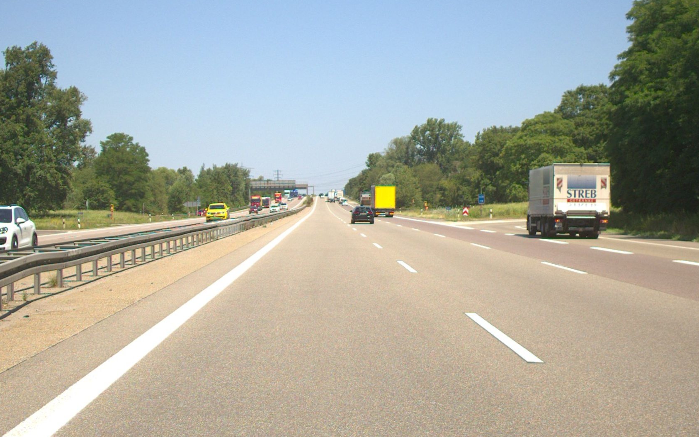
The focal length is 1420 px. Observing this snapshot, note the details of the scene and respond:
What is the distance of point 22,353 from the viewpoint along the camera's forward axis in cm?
1425

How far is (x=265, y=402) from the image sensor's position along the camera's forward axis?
10.9 metres

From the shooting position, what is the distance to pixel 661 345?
15.6 m

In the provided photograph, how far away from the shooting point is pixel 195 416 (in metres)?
10.3

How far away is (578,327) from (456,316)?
75.6 inches

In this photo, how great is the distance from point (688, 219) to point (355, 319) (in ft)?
194

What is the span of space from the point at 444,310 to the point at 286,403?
955 centimetres

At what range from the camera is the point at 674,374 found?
13.0 metres

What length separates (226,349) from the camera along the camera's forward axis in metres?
14.8

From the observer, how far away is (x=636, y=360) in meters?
14.0

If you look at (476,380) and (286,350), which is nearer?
(476,380)

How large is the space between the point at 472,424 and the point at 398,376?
8.78ft

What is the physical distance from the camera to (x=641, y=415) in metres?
10.3

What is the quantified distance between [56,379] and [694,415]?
17.5 feet

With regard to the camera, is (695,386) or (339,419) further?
(695,386)

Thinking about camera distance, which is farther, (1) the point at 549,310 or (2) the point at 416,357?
(1) the point at 549,310

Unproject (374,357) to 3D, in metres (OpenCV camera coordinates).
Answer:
(0.24, 1.34, 13.85)

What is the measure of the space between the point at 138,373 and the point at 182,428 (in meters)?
3.19

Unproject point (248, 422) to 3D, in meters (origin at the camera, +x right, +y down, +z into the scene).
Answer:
(-0.70, 1.41, 9.88)

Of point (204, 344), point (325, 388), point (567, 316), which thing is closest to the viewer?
point (325, 388)

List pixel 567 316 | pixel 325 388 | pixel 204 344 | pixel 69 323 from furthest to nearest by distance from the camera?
1. pixel 567 316
2. pixel 69 323
3. pixel 204 344
4. pixel 325 388

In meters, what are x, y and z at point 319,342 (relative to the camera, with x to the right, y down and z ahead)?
(-0.32, 1.35, 15.50)

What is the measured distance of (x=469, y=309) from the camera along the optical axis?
804 inches
